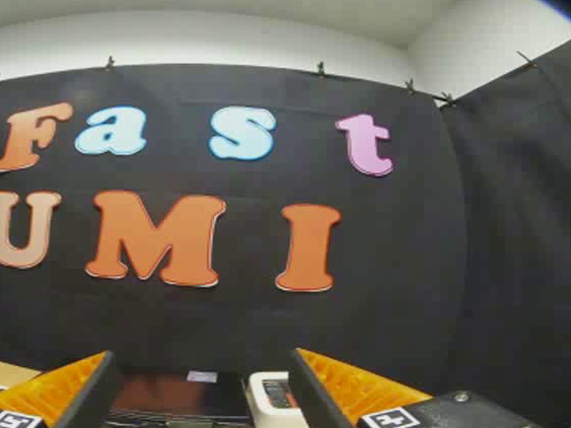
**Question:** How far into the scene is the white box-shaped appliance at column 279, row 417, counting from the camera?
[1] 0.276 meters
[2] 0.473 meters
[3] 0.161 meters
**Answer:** 2

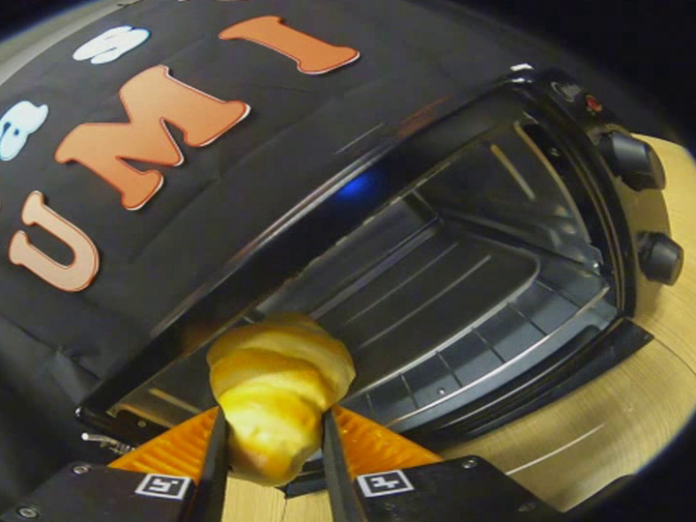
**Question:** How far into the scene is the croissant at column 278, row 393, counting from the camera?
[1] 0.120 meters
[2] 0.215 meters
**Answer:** 1

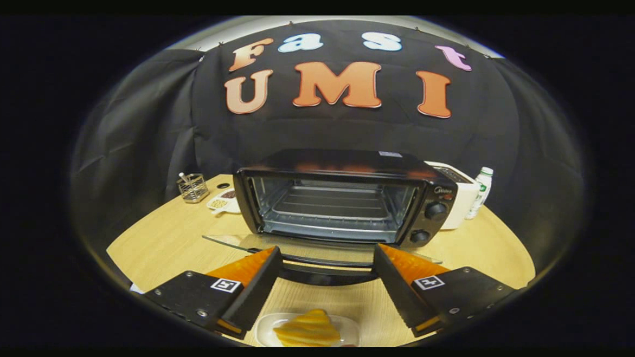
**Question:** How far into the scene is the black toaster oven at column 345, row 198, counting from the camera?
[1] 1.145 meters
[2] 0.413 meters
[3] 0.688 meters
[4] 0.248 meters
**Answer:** 2

